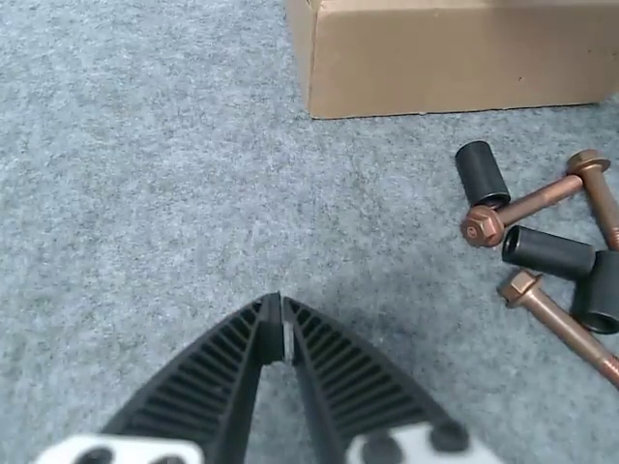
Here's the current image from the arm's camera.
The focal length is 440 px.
(1) Assess if the point at column 206, row 59 is at a larger distance from the camera than the point at column 315, row 301.
Solution: Yep
(2) Assess if the point at column 273, row 118 is at a larger distance from the camera than the point at column 379, row 45.
Solution: Yep
(3) Assess if the point at column 556, row 277 is at a larger distance from the camera than the point at column 206, row 424.
Solution: Yep
(4) Give me the depth of the point at column 275, row 178. (in millimeters)
Solution: 227
(5) what's the real distance the point at column 273, row 118 to the point at column 315, row 301
(in millimeters)
Solution: 113
